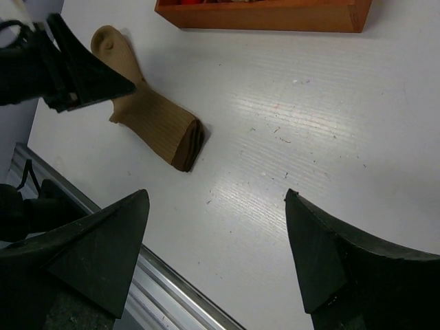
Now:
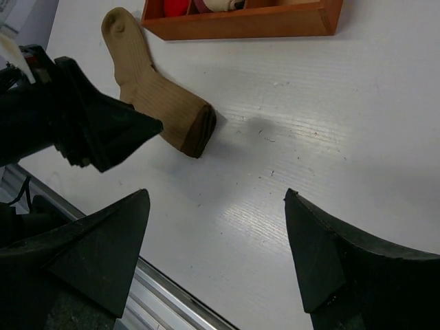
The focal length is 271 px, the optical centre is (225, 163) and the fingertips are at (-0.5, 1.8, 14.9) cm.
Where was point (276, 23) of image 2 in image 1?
[299, 17]
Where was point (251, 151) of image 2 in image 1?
[265, 151]
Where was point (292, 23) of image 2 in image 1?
[317, 17]
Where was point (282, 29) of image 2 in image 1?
[306, 23]
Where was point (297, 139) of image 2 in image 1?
[314, 142]
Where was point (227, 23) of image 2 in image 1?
[247, 14]
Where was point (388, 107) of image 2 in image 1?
[414, 114]
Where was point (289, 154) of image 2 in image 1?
[304, 156]
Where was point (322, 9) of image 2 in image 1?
[352, 6]
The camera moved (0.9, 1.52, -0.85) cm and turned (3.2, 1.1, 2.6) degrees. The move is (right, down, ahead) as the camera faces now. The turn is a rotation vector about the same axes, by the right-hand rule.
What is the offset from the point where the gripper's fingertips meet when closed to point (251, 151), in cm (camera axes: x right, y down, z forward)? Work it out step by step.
In image 1: (265, 151)
Lens distortion: small
Without the rotation = (265, 151) rotated by (-3.2, -1.1, -2.6) degrees = (259, 164)
Disparity in y = 164 - 151 = 13 px
Pixels from centre = 164 - 163 = 1 px
Depth = (focal length · move down - pixels from centre · move ahead) / disparity = (271 · 1.52 - 1 · (-0.85)) / 13 = (411.92 - (-0.85)) / 13 = 412.77 / 13 = 31.8 cm
Right of the camera = (x - centre x) · depth / focal length = (251 - 225) · 31.8 / 271 = 3.1 cm
Down from the camera = (y - centre y) · depth / focal length = (151 - 163) · 31.8 / 271 = -1.4 cm
From the fingertips = (right, down, depth) - fingertips = (3.1, -1.4, 31.8) - (-0.5, 1.8, 14.9) = (3.6, -3.2, 16.9) cm
Would the fingertips close on that exact spot? no
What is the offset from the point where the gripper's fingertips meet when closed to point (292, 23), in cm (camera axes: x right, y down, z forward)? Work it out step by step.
In image 1: (317, 17)
Lens distortion: small
Without the rotation = (317, 17) rotated by (-3.2, -1.1, -2.6) degrees = (303, 33)
Disparity in x = 303 - 292 = 11 px
Pixels from centre = 303 - 225 = 78 px
Depth = (focal length · move right - pixels from centre · move ahead) / disparity = (271 · 0.9 - 78 · (-0.85)) / 11 = (243.9 - (-66.3)) / 11 = 310.2 / 11 = 28.2 cm
Right of the camera ≈ 7.0 cm
Down from the camera ≈ -14.8 cm
From the fingertips = (right, down, depth) - fingertips = (7.0, -14.8, 28.2) - (-0.5, 1.8, 14.9) = (7.5, -16.6, 13.3) cm
Would the fingertips close on that exact spot? no
